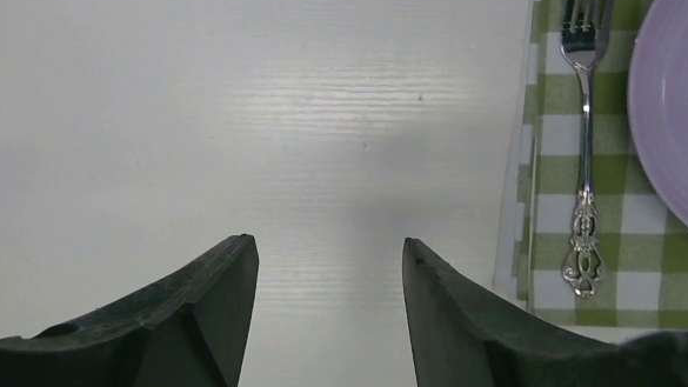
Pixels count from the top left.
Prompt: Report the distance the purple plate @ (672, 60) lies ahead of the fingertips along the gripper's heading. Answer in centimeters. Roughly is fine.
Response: 14 centimeters

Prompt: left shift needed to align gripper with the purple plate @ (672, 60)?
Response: No

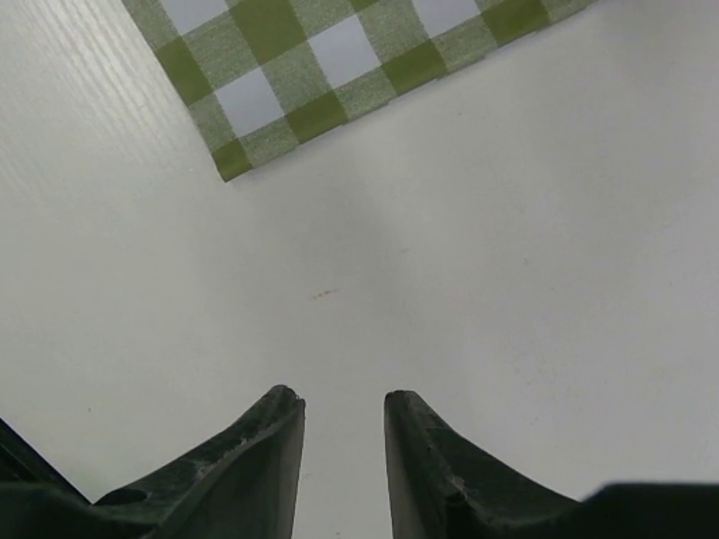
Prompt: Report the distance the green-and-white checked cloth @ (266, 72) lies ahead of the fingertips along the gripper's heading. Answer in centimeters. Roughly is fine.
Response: 16 centimeters

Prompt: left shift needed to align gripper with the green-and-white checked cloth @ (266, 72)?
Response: Yes

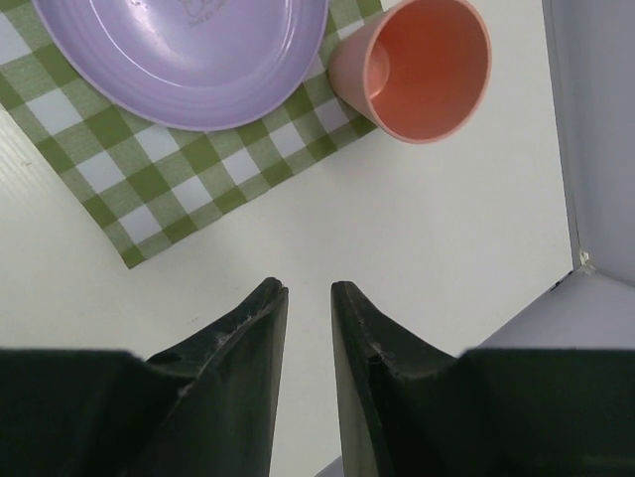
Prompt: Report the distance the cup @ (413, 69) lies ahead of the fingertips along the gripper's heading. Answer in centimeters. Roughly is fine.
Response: 23 centimeters

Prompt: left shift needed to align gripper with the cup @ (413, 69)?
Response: No

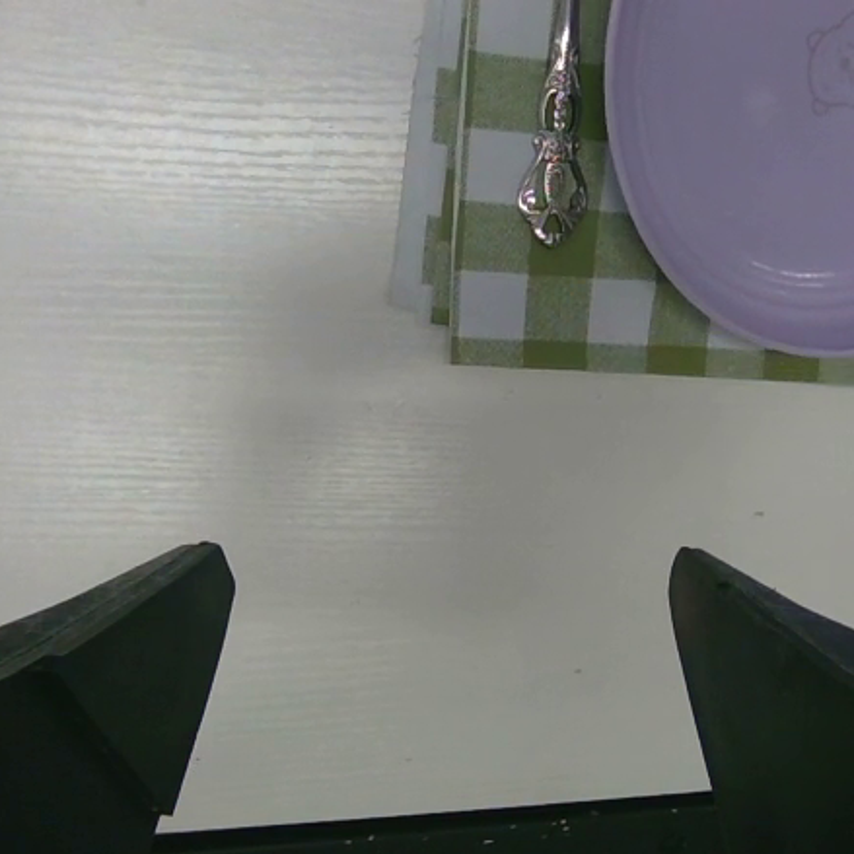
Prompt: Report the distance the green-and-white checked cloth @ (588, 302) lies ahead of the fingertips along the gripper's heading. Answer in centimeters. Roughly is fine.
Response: 15 centimeters

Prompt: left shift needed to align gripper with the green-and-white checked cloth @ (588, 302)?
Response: No

